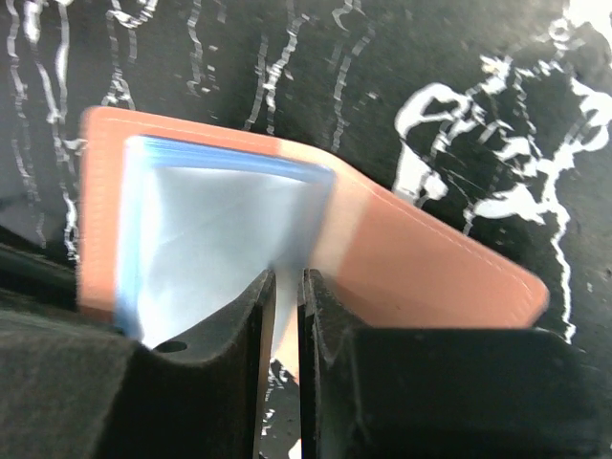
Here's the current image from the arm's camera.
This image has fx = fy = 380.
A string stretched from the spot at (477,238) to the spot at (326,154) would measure 0.059m.
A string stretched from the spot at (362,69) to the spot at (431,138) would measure 0.032m.
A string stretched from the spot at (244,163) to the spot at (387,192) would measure 0.050m.
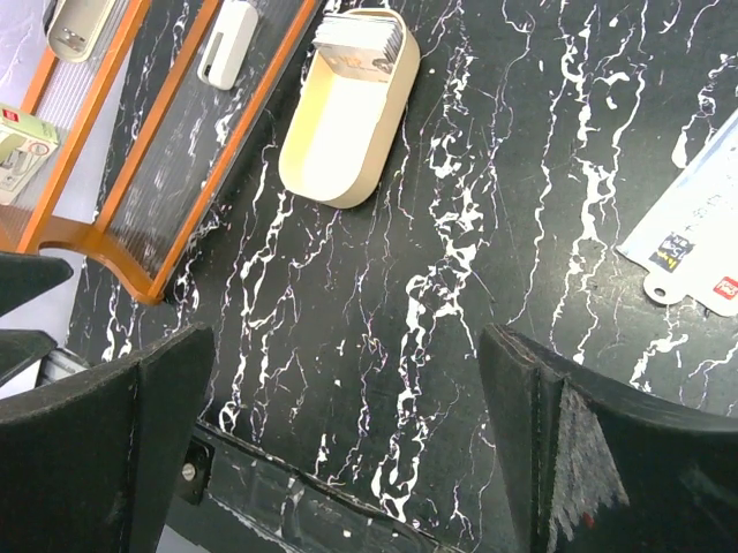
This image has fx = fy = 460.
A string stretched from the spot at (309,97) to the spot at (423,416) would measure 0.333m.
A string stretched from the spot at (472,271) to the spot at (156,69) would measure 0.579m.
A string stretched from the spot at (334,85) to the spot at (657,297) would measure 0.367m.
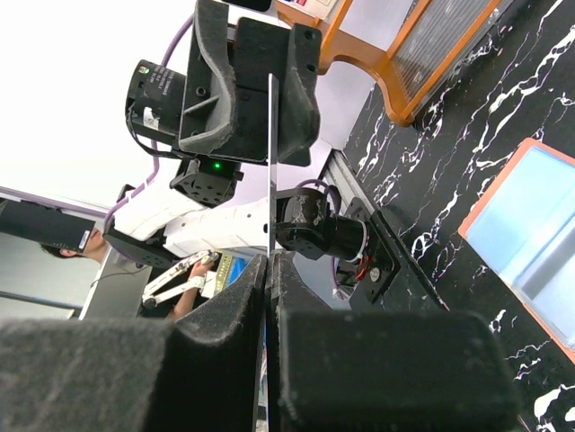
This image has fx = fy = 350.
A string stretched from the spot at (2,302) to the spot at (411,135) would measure 3.240m.
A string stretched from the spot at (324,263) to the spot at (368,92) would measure 0.353m.
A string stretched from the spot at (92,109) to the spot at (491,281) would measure 0.666m.
